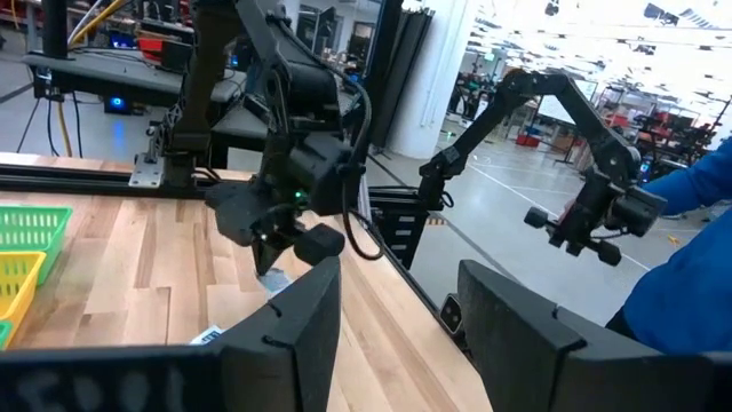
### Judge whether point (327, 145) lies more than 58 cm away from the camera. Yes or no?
no

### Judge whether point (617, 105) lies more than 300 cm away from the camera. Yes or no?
yes

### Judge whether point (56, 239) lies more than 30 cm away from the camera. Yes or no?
yes

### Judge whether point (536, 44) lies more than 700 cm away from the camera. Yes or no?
no

